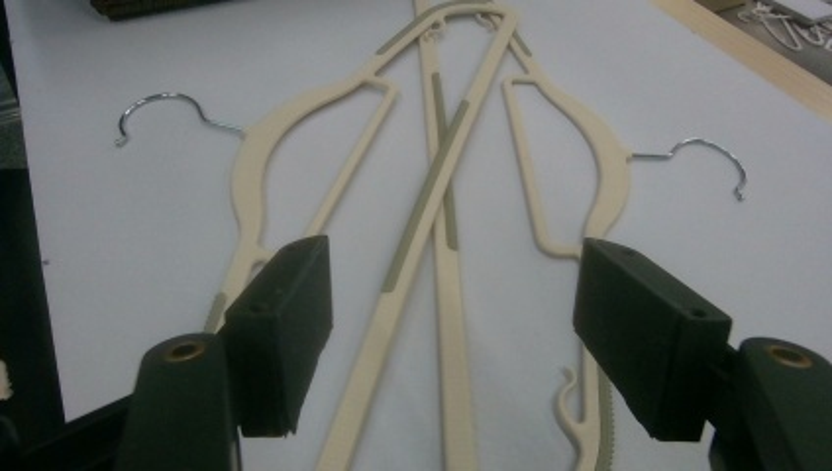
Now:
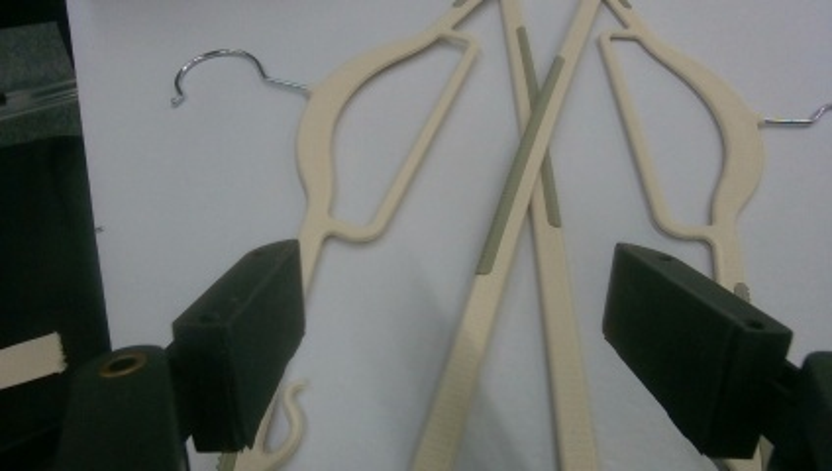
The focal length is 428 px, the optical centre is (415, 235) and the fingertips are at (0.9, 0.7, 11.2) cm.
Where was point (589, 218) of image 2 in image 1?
[482, 242]
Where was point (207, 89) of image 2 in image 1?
[149, 130]
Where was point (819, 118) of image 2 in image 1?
[675, 153]
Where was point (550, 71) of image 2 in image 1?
[457, 113]
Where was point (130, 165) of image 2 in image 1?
[75, 202]
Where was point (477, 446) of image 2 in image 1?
[377, 435]
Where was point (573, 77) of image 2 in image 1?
[478, 117]
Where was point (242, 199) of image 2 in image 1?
[180, 232]
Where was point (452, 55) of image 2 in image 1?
[374, 98]
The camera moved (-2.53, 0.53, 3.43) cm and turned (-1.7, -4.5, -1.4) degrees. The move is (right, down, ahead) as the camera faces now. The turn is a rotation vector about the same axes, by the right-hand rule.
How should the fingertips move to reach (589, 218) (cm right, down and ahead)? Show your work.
In image 1: (482, 242)
Lens distortion: small
Corrected for the turn = (482, 242) rotated by (1.7, 4.5, 1.4) degrees = (517, 231)
Parallax in x = 517 - 589 = -72 px
Pixels from centre = 517 - 415 = 102 px
Depth = (focal length * move right - pixels from centre * move ahead) / parallax = (428 * (-2.53) - 102 * 3.43) / (-72) = (-1082.84 - 349.86) / (-72) = -1432.7 / (-72) = 19.9 cm
Right of the camera = (x - centre x) * depth / focal length = (589 - 415) * 19.9 / 428 = 8.1 cm
Down from the camera = (y - centre y) * depth / focal length = (218 - 235) * 19.9 / 428 = -0.8 cm
Offset = (right, down, depth) - fingertips = (8.1, -0.8, 19.9) - (0.9, 0.7, 11.2) = (7.2, -1.5, 8.7) cm
Is that point where the fingertips would close? no
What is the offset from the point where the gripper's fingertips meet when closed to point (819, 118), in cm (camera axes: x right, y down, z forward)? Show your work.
In image 1: (675, 153)
Lens distortion: small
Corrected for the turn = (675, 153) rotated by (1.7, 4.5, 1.4) degrees = (728, 142)
Parallax in x = 728 - 819 = -91 px
Pixels from centre = 728 - 415 = 313 px
Depth = (focal length * move right - pixels from centre * move ahead) / parallax = (428 * (-2.53) - 313 * 3.43) / (-91) = (-1082.84 - 1073.59) / (-91) = -2156.43 / (-91) = 23.7 cm
Right of the camera ≈ 22.6 cm
Down from the camera ≈ -6.5 cm
Offset = (right, down, depth) - fingertips = (22.6, -6.5, 23.7) - (0.9, 0.7, 11.2) = (21.7, -7.2, 12.5) cm
Is that point where the fingertips would close? no
